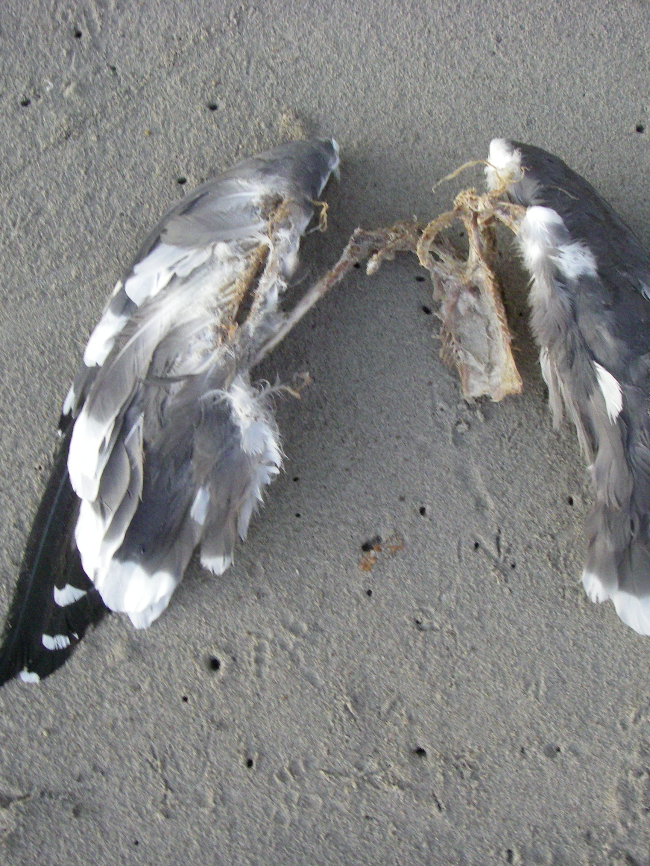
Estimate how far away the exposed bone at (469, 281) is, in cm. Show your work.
Edge pixels: (470, 189), (469, 400)
Real size ≈ 14.1 cm
Apparent size = √((470 - 469)² + (400 - 189)²) = 211 px
Focal length ≈ 1270 px
Distance = focal length × real size / apparent size = 1270 × 14.1 / 211 = 84.9 cm
